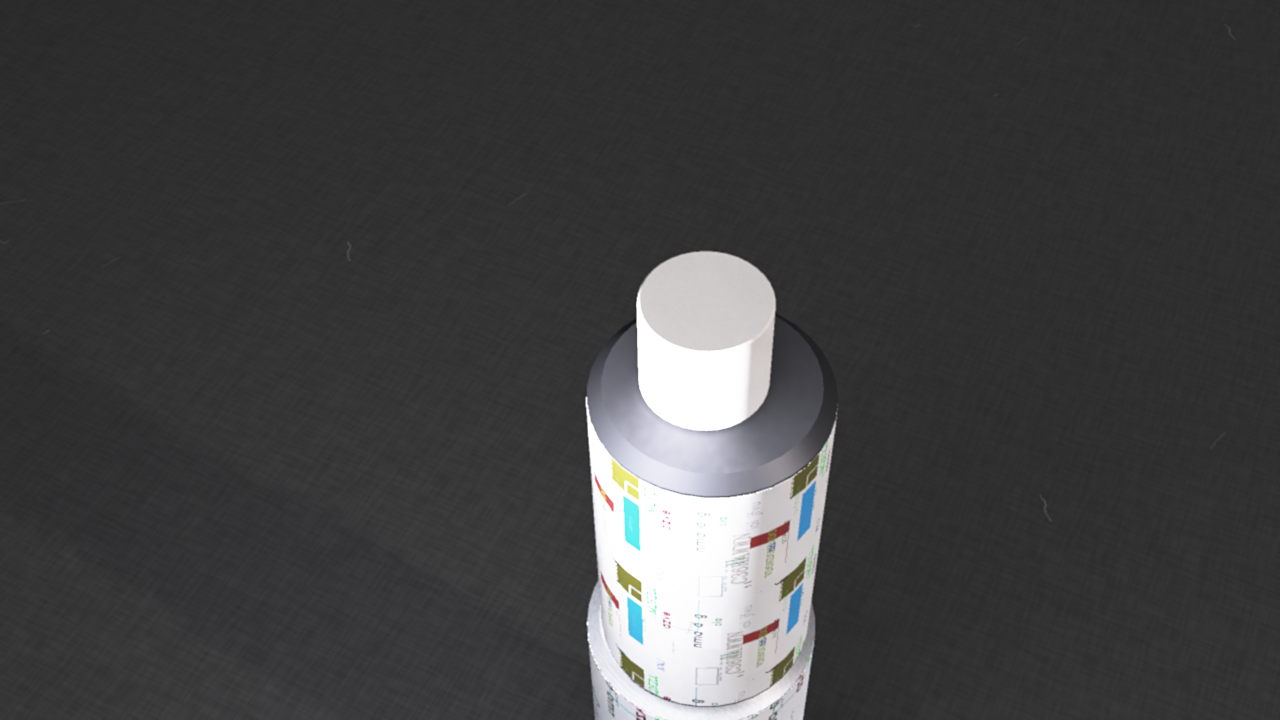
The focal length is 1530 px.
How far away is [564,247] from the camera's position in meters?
0.849

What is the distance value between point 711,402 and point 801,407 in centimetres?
2.7

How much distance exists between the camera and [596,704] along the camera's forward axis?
1.704ft

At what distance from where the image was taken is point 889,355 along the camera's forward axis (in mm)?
796

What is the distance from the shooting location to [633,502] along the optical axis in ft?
1.302

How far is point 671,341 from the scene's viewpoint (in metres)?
0.368

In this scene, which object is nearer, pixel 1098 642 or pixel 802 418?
pixel 802 418

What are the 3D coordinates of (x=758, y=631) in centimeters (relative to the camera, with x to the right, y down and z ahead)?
(3.4, 7.8, 44.0)

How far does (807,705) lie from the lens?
67.1 centimetres

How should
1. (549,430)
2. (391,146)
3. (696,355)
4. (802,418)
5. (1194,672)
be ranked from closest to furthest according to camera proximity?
(696,355), (802,418), (1194,672), (549,430), (391,146)

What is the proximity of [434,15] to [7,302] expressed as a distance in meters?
0.321

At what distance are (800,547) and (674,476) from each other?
0.056 m

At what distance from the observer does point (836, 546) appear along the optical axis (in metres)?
0.722

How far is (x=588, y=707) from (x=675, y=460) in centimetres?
31.6

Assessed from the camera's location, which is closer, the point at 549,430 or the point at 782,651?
the point at 782,651

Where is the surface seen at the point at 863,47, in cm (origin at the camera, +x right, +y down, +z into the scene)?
(13.9, -19.5, 95.4)

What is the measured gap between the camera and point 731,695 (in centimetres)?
46.5
